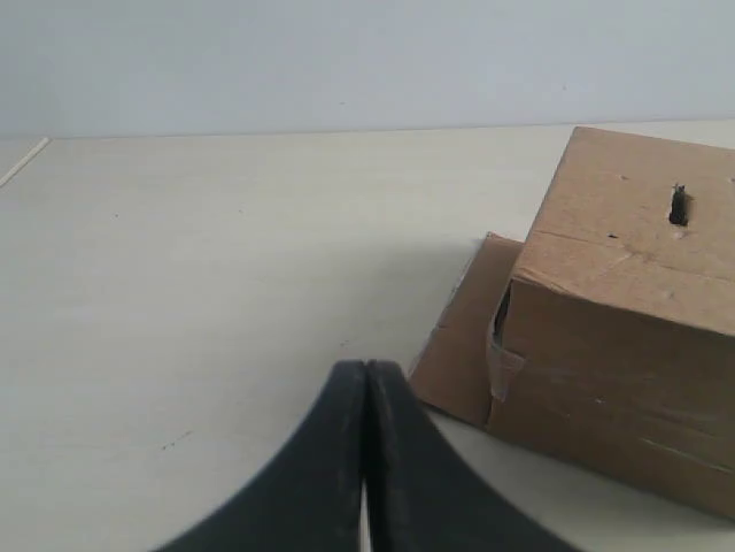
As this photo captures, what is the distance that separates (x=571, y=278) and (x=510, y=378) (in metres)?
0.07

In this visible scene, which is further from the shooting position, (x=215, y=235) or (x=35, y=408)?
(x=215, y=235)

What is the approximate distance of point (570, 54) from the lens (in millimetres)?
617

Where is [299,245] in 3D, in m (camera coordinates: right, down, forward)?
(-0.056, -0.004, 0.480)

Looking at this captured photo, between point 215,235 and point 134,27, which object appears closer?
point 215,235

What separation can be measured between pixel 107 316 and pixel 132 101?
32.8 centimetres

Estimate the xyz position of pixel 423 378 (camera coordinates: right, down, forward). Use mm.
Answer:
(36, 80, 354)

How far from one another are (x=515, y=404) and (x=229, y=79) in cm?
48.2

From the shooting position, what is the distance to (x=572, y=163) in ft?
1.17

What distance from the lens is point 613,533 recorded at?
0.28 metres

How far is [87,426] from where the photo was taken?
1.097 feet

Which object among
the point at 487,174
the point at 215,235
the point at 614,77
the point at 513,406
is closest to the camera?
the point at 513,406

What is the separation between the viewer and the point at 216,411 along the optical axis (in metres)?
0.34

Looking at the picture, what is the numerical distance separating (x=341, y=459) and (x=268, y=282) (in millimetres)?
368

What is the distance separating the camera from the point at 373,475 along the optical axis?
0.307 feet

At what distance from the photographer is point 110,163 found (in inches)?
24.31

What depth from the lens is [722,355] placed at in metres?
0.24

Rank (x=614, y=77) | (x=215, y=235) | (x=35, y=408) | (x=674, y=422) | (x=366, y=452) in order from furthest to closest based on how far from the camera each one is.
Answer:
1. (x=614, y=77)
2. (x=215, y=235)
3. (x=35, y=408)
4. (x=674, y=422)
5. (x=366, y=452)

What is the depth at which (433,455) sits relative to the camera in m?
0.08

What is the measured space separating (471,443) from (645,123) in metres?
0.51

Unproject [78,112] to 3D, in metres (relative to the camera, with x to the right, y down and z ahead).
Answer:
(-0.329, -0.159, 0.655)

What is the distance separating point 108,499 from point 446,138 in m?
0.49

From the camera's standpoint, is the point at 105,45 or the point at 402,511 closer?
the point at 402,511
